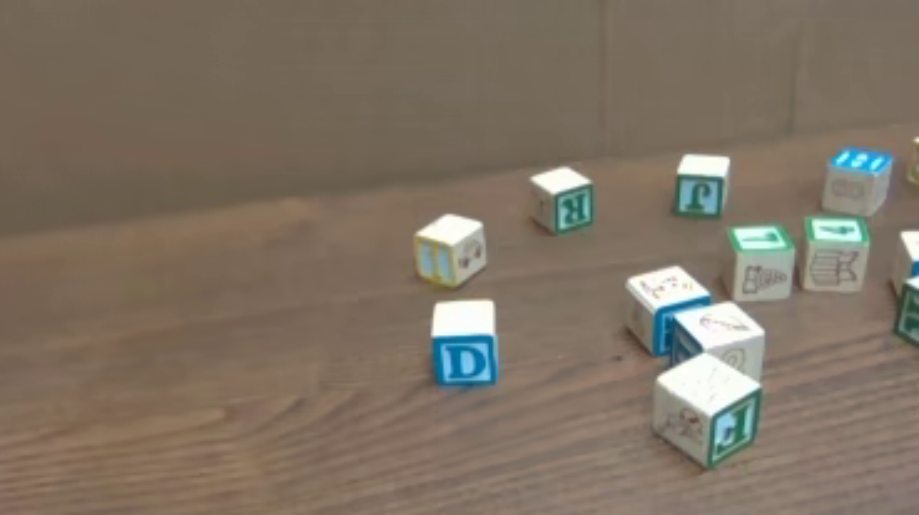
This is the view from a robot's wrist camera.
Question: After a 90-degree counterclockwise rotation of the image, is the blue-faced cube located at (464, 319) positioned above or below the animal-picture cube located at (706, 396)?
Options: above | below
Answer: below

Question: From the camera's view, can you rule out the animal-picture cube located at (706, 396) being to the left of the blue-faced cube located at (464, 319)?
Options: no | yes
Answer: yes

